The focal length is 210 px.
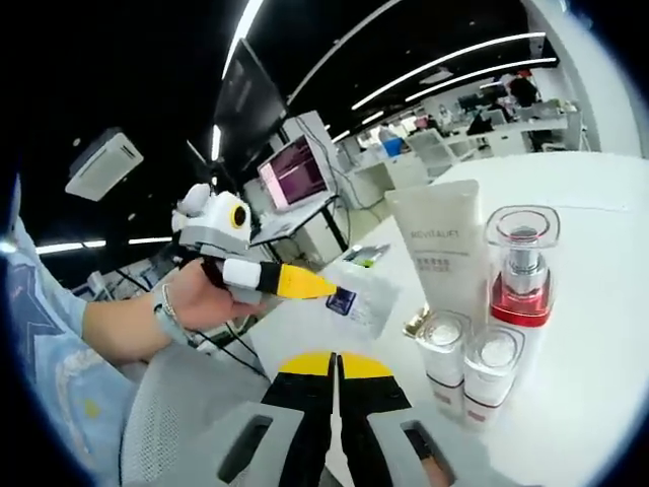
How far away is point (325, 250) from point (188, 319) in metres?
1.896

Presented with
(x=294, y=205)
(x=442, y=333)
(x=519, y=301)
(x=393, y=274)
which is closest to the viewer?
(x=519, y=301)

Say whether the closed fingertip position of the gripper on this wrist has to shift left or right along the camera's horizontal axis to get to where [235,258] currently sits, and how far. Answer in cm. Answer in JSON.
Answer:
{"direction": "left", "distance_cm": 10.0}

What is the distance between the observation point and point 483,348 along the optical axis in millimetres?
78

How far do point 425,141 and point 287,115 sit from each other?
1.624 metres

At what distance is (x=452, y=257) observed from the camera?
0.351ft

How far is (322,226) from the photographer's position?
2.044 metres

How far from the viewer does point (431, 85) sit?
11.063 feet

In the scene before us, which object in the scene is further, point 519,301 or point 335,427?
point 335,427

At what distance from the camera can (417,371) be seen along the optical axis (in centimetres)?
19.8

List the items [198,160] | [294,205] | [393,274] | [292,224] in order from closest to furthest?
1. [393,274]
2. [292,224]
3. [294,205]
4. [198,160]

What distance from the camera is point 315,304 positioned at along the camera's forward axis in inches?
16.71

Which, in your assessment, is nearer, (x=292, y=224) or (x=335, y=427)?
(x=335, y=427)

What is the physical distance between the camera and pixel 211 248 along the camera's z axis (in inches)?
6.98

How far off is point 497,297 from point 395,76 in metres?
5.275

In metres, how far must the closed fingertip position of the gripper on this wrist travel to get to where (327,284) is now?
0.058

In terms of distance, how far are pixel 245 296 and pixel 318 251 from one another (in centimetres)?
184.4

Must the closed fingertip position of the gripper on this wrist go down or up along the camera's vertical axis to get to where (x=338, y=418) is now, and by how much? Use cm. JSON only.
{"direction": "down", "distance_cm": 12.3}

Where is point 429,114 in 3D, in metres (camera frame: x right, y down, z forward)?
(2.103, -3.238, 3.859)

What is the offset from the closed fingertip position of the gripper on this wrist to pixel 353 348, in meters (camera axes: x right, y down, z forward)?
(0.010, 0.075, 0.150)

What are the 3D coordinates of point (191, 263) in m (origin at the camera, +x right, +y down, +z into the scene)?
(-0.151, 0.009, 0.184)

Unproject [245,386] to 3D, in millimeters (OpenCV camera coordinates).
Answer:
(-143, 204, 265)

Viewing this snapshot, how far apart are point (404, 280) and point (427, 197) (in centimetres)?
27.4

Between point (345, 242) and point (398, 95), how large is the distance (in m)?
5.099

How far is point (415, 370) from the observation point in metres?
0.200

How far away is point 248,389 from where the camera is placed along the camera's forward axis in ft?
0.861
